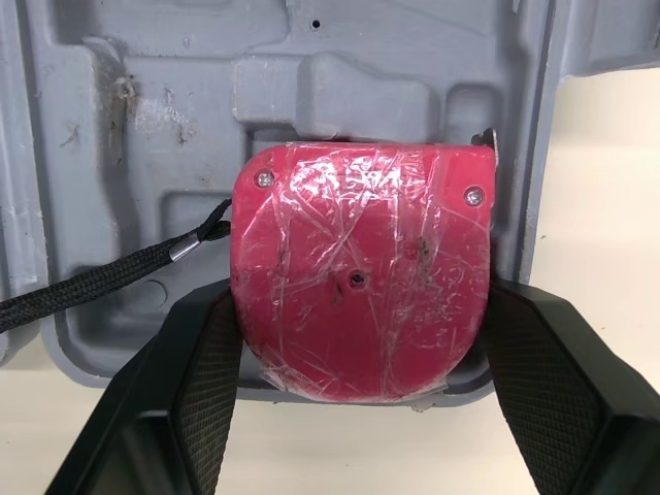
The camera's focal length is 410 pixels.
Range to the point at (372, 397)?
Approximately 8.9 centimeters.
the camera and the point at (74, 299) more than 4.9 centimeters apart? (Y/N)
Y.
Please determine whether the point at (147, 242) is closer to the camera than the point at (377, 254). (Y/N)
N.
Check if the point at (435, 367) is closer to camera than the point at (392, 427). (Y/N)
Y.
Give the 3D distance separating the point at (74, 299) and the point at (324, 477).
Approximately 9.4 centimeters.
Say how far the point at (372, 397) is from the point at (392, 427).
Approximately 4.7 centimeters.
How far are the point at (147, 242) and the point at (377, 254) from each other?
Approximately 6.4 centimeters.
The point at (324, 477) is how far from the camera?
Approximately 13.2 centimeters.
